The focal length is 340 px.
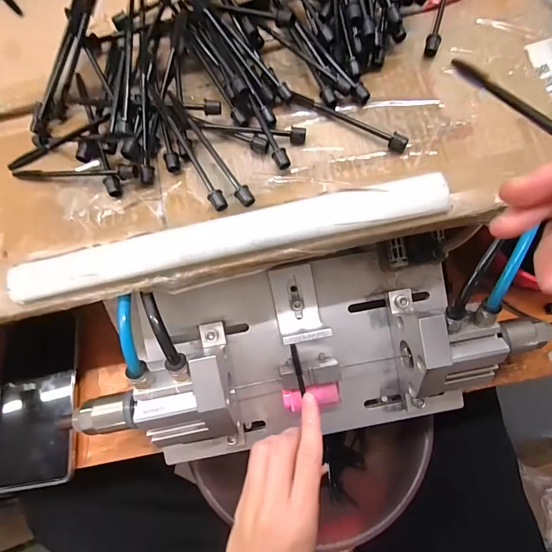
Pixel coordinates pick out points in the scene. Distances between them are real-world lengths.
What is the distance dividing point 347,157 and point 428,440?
1.359 ft

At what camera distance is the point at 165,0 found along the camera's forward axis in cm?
26.3

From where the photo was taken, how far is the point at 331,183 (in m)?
0.244

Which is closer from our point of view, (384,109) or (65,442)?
(384,109)

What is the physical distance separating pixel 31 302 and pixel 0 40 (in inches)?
8.71

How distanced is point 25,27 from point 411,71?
309 millimetres

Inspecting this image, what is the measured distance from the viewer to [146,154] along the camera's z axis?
25.5 centimetres

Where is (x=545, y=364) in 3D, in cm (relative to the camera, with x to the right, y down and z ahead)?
(26.9, 8.8, 32.4)

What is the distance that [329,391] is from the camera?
283 millimetres

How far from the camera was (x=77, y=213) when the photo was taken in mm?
259

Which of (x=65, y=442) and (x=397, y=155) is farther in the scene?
(x=65, y=442)

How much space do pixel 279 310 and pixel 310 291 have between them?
32 millimetres

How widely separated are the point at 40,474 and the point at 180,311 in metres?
0.196

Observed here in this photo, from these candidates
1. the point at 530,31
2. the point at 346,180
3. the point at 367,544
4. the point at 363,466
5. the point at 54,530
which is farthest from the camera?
the point at 363,466

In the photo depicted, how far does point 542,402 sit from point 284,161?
2.617 ft

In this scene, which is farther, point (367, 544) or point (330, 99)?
point (367, 544)

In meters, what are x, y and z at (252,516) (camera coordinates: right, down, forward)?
(-0.015, 0.158, 0.216)

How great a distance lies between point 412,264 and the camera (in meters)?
0.304

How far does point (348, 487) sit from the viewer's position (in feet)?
1.697

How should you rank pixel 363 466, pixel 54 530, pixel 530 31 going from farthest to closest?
pixel 363 466
pixel 54 530
pixel 530 31

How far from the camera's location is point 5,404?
1.101 ft

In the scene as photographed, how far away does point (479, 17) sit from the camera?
284 mm

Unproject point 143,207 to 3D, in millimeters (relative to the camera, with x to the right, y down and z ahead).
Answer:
(-94, -49, 255)
